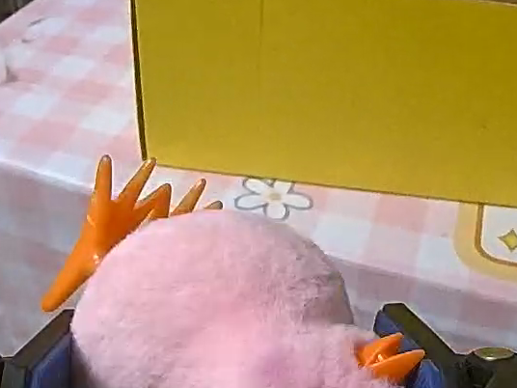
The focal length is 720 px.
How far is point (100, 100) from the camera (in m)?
0.455
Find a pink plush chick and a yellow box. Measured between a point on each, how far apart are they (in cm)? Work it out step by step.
Pink plush chick: pixel (221, 355), depth ≈ 11.1 cm
Yellow box: pixel (317, 33), depth ≈ 33.5 cm
Offset across the image ≈ 9.6 cm
Depth offset = 33.5 - 11.1 = 22.4 cm
Straight-line distance = sqrt(offset across the image^2 + depth offset^2) = sqrt(9.6^2 + 22.4^2) = 24.4 cm
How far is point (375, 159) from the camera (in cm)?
37.2
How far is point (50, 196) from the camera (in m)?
0.398
